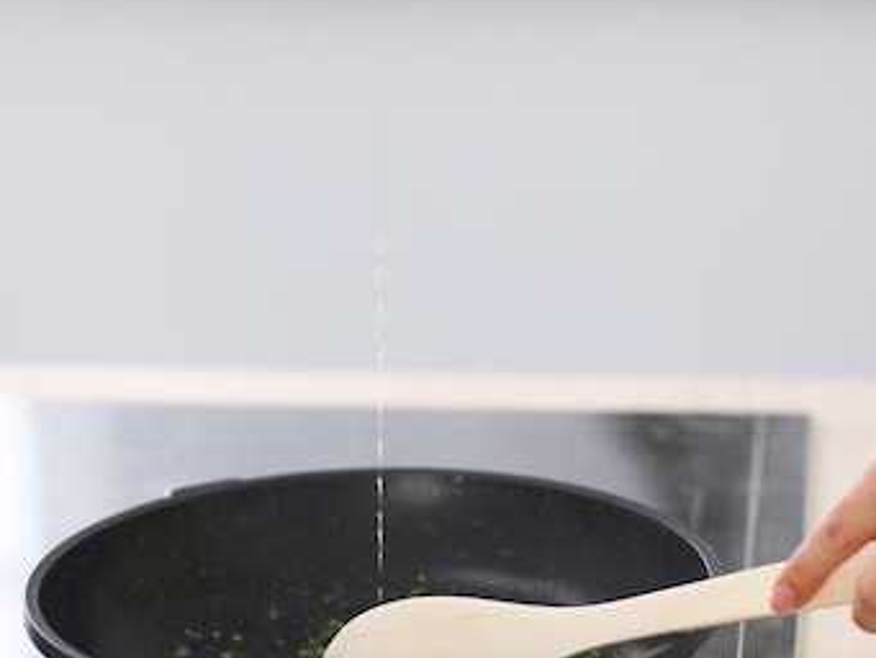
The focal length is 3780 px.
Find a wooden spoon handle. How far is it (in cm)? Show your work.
Location: (705, 605)
Opposite edges: (571, 628), (861, 569)
Size in the image = sqrt((861 - 571)^2 + (628 - 569)^2) = 296 px
Physical size ≈ 11.2 cm
Depth = focal length * physical size / size in the image = 3780 * 11.2 / 296 = 143.0 cm
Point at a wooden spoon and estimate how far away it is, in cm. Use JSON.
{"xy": [533, 636], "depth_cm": 147.2}
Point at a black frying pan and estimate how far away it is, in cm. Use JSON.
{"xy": [304, 564], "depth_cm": 166.3}
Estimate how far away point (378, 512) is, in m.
1.678
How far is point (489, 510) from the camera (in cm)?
167.5
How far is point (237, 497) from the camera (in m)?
1.658
